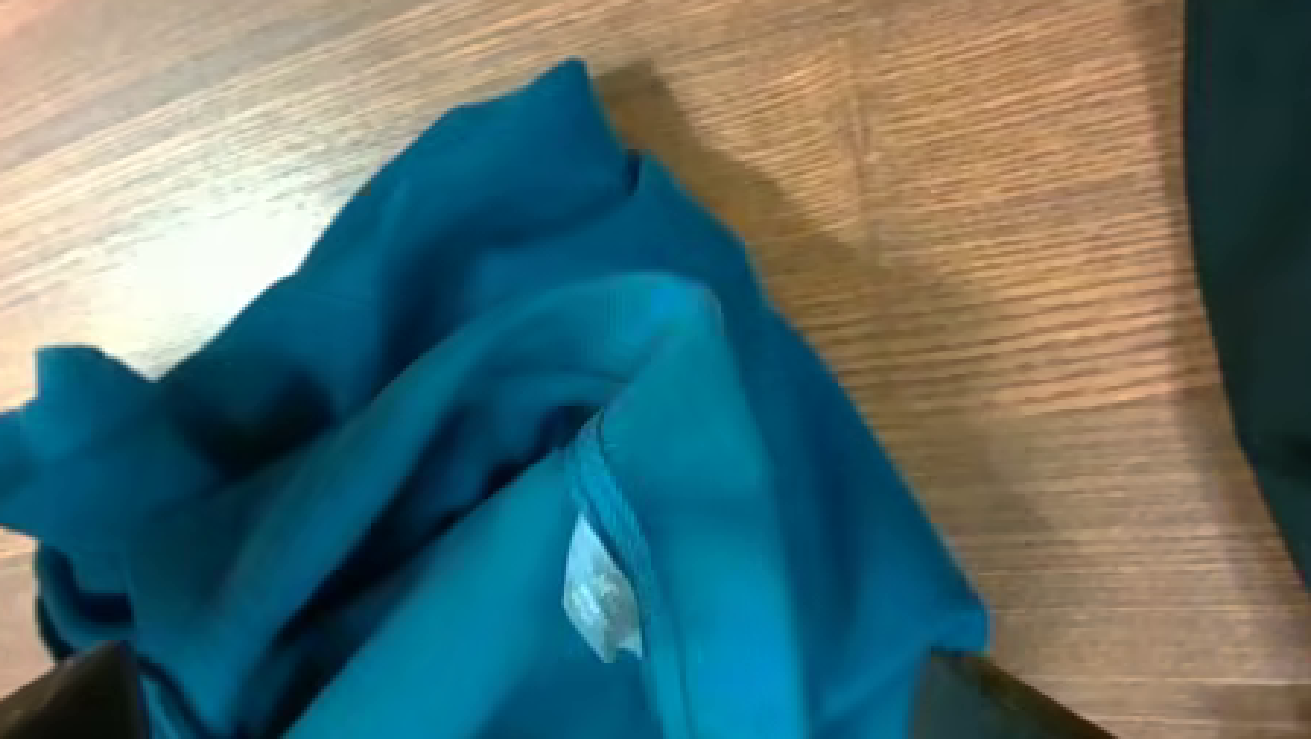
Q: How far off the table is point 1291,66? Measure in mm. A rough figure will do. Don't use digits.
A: nineteen millimetres
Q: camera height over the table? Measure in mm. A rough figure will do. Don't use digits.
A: two hundred fifty-two millimetres
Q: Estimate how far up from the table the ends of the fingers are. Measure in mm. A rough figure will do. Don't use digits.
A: one hundred sixty-seven millimetres
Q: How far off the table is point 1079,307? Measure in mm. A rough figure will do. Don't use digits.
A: zero millimetres
